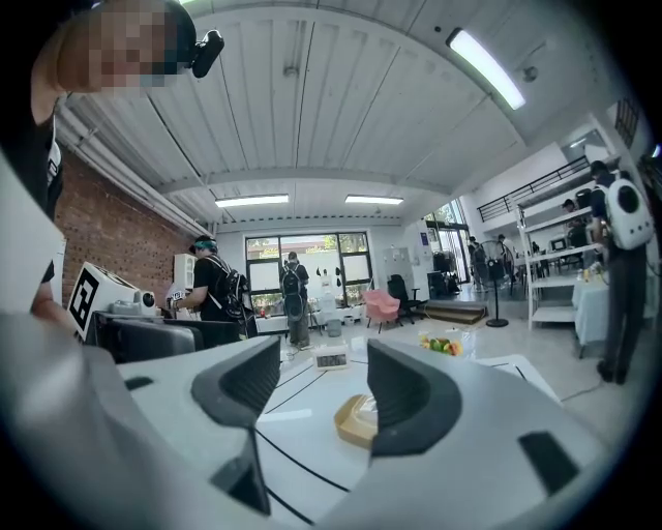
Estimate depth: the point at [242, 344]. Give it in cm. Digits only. 7.6
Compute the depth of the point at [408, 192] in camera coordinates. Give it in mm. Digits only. 2938
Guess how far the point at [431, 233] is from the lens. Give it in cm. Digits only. 406.3
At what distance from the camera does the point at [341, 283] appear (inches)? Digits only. 152.3
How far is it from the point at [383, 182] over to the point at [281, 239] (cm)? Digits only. 261.2
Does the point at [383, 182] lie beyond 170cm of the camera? yes
